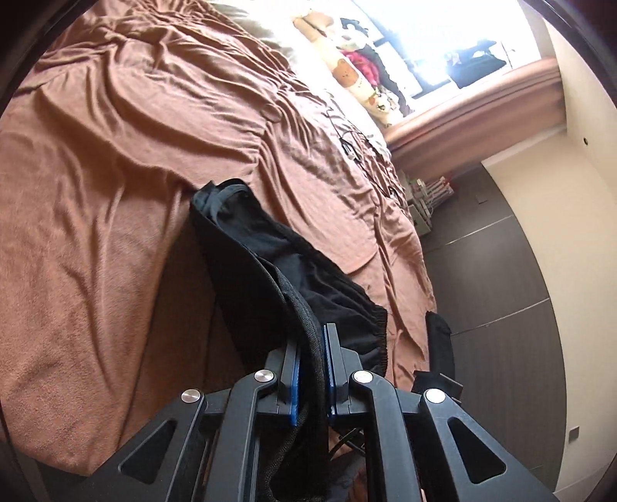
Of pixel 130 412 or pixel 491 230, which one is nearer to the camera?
pixel 130 412

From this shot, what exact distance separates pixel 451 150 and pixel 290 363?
2.053 m

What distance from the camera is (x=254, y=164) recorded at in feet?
1.144

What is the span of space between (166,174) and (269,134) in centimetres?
26.9

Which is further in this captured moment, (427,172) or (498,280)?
(427,172)

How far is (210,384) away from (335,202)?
0.443 meters

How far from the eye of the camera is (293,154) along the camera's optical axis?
45.4 cm

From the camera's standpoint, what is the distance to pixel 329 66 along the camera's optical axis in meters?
1.114

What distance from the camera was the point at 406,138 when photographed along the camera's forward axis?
4.748ft

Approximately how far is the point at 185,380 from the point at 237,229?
169 mm

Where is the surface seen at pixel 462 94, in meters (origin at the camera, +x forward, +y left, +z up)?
(1.069, -1.065, 1.213)

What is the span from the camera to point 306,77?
0.749 m

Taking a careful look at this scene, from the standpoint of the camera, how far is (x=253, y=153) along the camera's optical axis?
0.361 m

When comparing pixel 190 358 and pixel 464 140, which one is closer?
pixel 190 358

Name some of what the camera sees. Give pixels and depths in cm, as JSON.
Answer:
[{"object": "black pants", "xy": [270, 278], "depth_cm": 12.5}]

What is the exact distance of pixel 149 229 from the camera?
189 millimetres

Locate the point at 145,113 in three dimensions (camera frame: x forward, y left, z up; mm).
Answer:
(200, 211, 197)

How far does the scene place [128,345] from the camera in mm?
141
